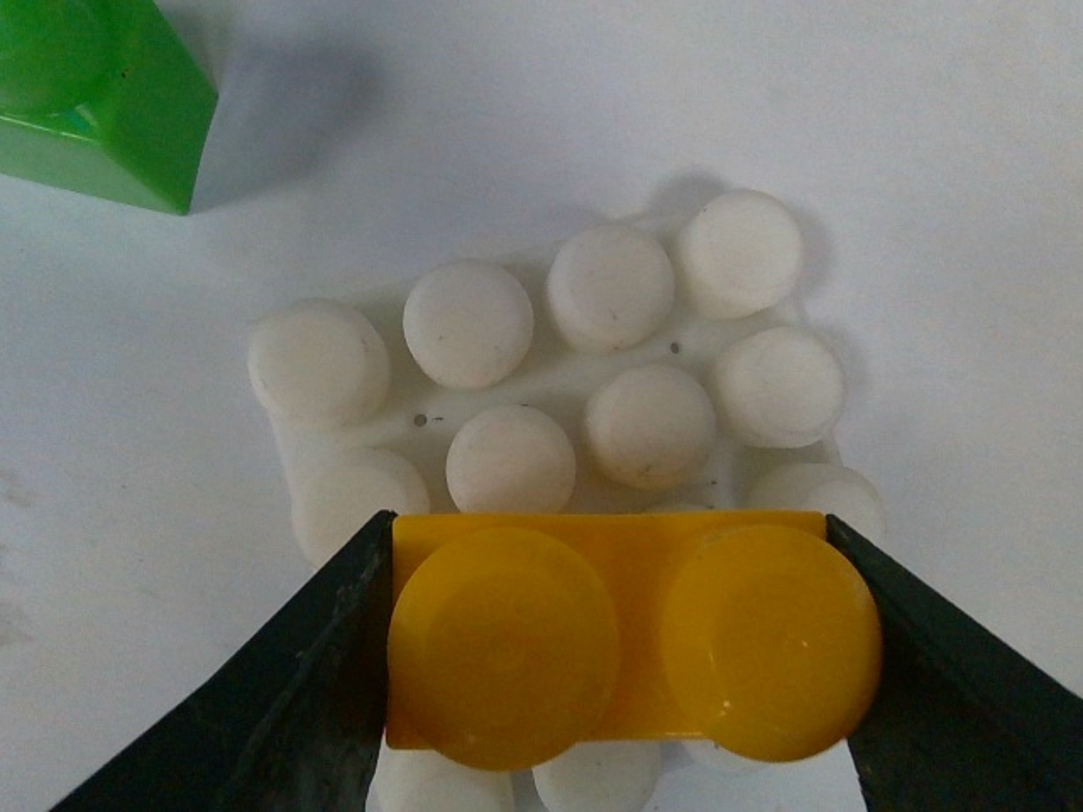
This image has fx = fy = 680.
Question: Would a 6.9 cm slot accommodate the yellow block widthwise?
Answer: Yep.

Question: Give me the depth of the yellow block. Measure in centimeters. Digits only.
Answer: 7.4

